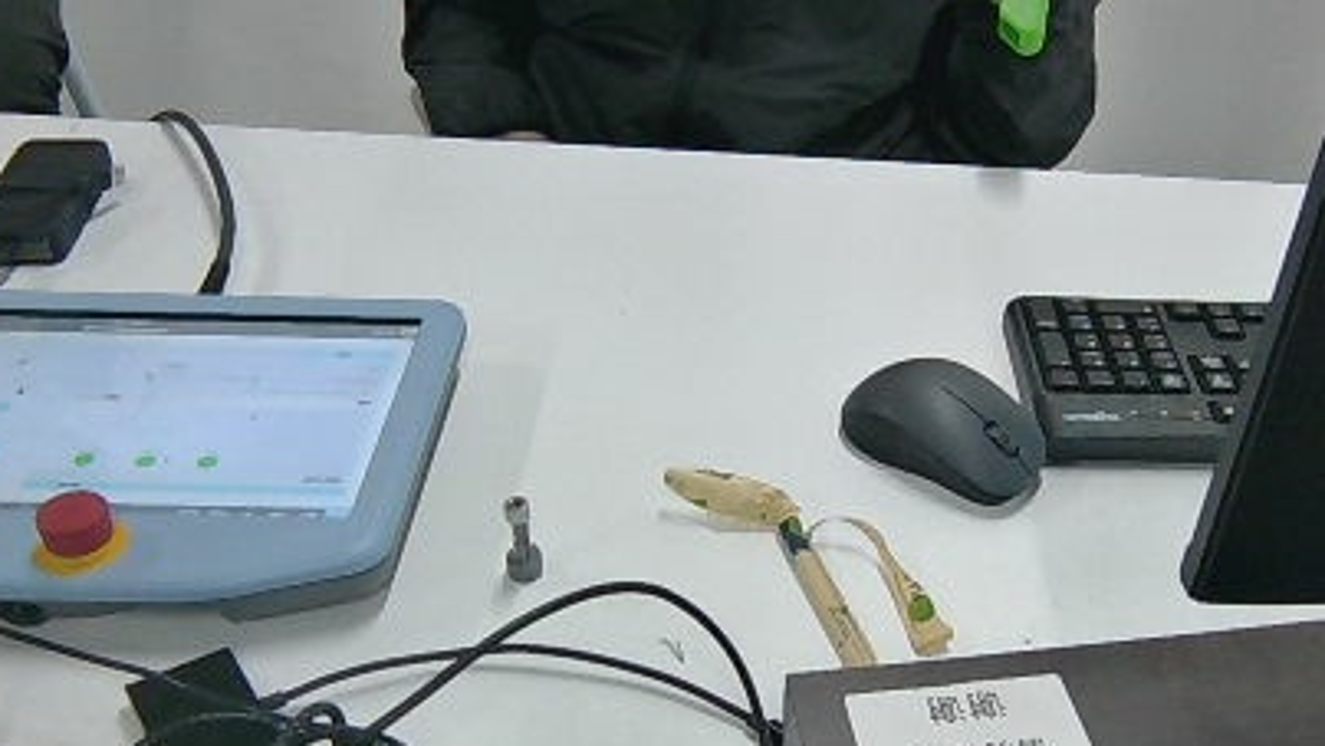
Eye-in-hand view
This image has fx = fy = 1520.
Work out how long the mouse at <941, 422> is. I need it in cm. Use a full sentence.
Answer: The longest measurement of the mouse at <941, 422> is around 9.9 cm.
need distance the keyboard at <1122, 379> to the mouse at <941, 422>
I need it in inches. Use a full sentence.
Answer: In the real scene, the keyboard at <1122, 379> and the mouse at <941, 422> are separated by 4.5 in, point to point.
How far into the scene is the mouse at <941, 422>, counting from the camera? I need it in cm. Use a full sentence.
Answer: From where the picture was taken, the mouse at <941, 422> is about 73.9 cm away.
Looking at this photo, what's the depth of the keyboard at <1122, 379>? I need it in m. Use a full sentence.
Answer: The range from the camera to the keyboard at <1122, 379> is 0.793 m.
